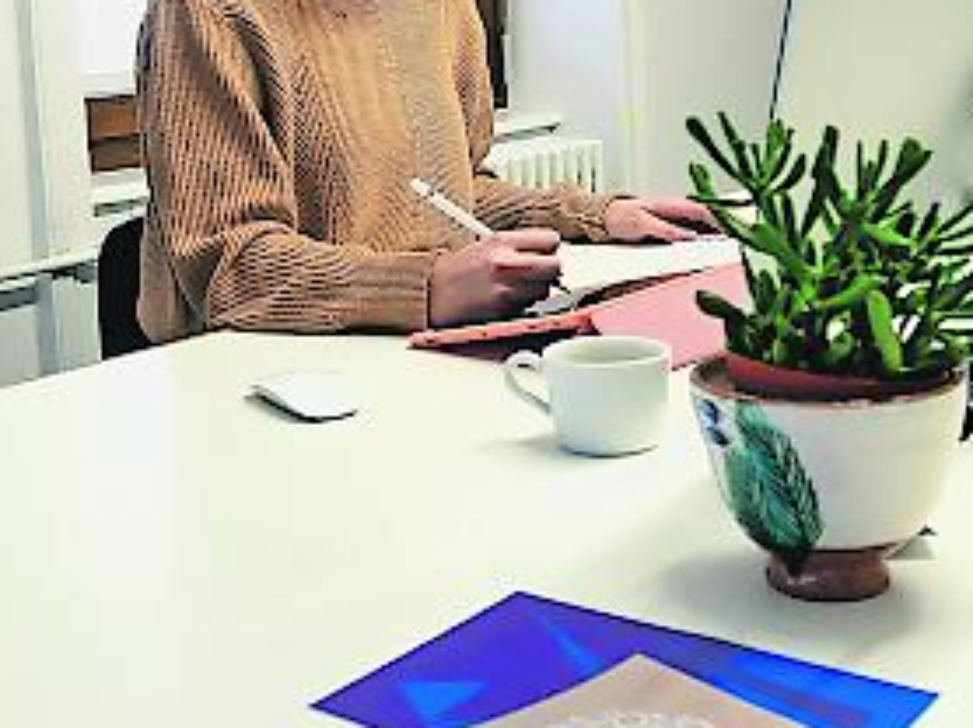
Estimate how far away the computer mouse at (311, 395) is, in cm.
106.9
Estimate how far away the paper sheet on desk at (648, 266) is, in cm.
155.3
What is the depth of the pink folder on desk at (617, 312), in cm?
121.7
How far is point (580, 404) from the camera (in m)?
0.94
